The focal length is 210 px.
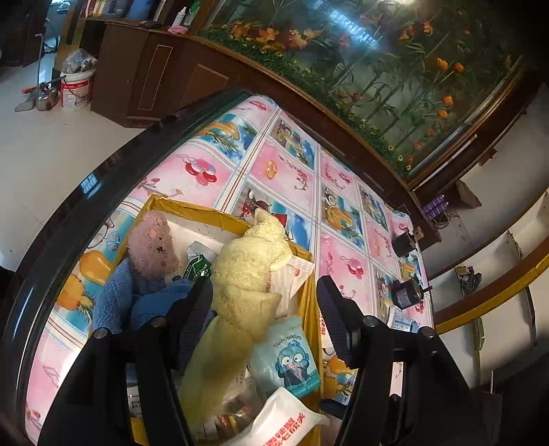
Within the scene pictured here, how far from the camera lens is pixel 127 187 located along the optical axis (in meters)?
0.20

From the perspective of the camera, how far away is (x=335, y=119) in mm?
1092

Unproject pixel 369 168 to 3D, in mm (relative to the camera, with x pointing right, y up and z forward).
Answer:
(717, 382, 1284)

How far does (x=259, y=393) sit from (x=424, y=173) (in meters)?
1.69

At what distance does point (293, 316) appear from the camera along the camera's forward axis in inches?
6.83

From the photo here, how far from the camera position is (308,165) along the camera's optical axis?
461 millimetres

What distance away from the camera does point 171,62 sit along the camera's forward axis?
3.058 feet

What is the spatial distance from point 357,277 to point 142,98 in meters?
1.53

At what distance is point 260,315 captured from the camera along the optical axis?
0.432 feet

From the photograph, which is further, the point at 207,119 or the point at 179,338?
the point at 207,119

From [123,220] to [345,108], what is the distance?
4.376 ft

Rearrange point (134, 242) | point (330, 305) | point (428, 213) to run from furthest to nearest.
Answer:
point (428, 213) → point (134, 242) → point (330, 305)

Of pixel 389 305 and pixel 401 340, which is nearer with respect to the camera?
pixel 401 340

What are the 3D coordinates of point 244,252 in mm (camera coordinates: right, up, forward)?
(-15, -21, 165)

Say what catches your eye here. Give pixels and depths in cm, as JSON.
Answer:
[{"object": "yellow box", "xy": [192, 206], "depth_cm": 19.4}, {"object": "pink plush bear", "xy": [153, 247], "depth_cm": 14.9}, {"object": "blue towel", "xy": [137, 298], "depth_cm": 12.4}]

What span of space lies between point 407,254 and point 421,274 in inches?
4.22

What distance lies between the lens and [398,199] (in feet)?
4.54

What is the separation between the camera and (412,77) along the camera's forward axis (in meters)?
0.82
